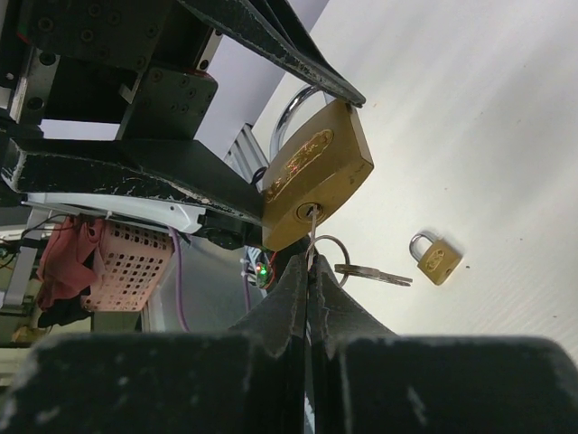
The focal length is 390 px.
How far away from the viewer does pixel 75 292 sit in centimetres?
87.7

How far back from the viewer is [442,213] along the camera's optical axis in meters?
0.410

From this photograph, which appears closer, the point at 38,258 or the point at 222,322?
the point at 222,322

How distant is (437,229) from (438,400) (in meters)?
0.407

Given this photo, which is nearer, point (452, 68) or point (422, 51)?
point (452, 68)

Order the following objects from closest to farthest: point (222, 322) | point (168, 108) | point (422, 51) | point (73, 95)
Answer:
point (73, 95), point (168, 108), point (422, 51), point (222, 322)

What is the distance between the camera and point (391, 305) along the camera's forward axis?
17.06 inches

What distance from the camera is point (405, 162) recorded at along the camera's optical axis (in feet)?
1.532

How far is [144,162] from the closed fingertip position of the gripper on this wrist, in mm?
96

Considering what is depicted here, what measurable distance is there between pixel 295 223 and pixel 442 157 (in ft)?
0.992

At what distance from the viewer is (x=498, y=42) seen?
15.99 inches

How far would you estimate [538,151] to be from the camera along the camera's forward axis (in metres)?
0.344

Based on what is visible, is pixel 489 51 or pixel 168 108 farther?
pixel 489 51

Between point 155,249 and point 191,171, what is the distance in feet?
2.605

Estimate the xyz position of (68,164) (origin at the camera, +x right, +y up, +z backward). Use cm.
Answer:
(-9.1, 2.2, -16.7)

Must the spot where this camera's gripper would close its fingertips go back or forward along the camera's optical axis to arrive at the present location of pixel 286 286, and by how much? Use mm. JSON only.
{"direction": "back", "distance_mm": 41}

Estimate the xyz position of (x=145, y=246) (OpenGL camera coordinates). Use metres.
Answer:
(-0.332, -0.069, -0.931)

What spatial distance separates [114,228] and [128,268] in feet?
0.347

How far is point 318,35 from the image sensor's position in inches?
27.75

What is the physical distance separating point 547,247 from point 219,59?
64.6cm

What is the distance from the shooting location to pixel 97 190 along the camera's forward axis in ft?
0.595

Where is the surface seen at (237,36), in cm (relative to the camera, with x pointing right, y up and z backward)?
(-2.0, 7.2, -15.8)

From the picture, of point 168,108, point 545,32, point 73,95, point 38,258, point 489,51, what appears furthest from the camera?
point 38,258

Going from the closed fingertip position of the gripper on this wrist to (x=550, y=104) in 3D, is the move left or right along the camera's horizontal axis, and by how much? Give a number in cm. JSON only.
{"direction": "right", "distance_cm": 23.5}

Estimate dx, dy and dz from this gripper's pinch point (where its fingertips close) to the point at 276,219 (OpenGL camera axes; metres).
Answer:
(-0.013, 0.016, -0.038)

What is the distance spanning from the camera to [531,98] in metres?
0.361

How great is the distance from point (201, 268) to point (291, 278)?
0.755 metres
